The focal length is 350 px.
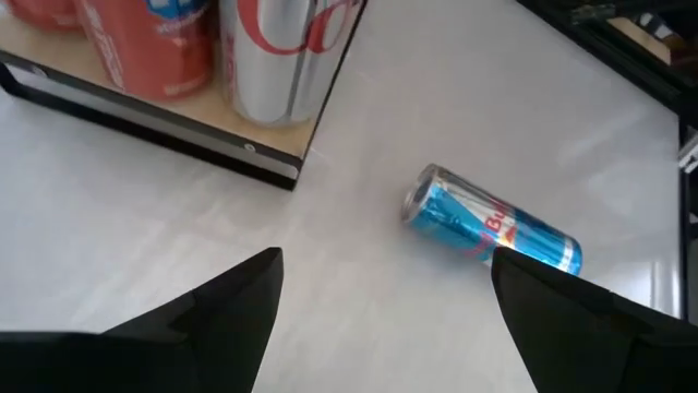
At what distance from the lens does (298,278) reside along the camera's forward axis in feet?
0.807

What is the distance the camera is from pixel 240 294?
7.5cm

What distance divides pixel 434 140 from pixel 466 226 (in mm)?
116

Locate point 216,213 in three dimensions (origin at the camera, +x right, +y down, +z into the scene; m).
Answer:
(-0.095, 0.009, 0.247)

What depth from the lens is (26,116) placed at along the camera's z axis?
9.19 inches

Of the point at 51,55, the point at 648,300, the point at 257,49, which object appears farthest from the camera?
the point at 648,300

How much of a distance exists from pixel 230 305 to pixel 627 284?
40.6cm

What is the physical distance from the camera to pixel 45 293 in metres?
0.198

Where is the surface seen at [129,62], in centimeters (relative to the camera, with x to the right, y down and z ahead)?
(-11.9, -7.3, 18.6)

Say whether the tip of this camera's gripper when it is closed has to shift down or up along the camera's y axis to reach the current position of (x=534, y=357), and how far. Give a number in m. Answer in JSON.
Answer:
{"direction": "down", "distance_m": 0.019}

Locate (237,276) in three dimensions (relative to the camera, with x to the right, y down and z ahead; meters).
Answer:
(-0.027, 0.018, 0.082)

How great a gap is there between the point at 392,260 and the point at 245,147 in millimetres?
136

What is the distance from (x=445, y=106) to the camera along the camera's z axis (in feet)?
1.192

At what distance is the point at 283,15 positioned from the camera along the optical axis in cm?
15.4

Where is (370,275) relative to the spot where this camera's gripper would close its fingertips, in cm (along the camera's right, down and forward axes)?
(0.3, 3.7, 15.4)

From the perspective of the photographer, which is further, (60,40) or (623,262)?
(623,262)

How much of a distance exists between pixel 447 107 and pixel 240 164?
0.724 feet

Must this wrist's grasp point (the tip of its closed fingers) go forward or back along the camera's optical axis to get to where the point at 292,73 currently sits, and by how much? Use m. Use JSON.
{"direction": "forward", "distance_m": 0.077}

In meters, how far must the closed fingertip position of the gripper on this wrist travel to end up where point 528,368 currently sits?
0.047

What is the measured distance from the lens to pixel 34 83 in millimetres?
218

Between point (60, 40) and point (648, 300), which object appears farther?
point (648, 300)

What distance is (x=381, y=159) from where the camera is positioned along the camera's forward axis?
1.015ft

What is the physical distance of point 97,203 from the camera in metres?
0.225

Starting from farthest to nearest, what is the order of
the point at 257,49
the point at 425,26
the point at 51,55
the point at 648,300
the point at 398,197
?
the point at 425,26 > the point at 648,300 > the point at 398,197 > the point at 51,55 > the point at 257,49

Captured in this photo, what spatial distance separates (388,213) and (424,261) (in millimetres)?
48

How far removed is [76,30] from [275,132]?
13.2cm
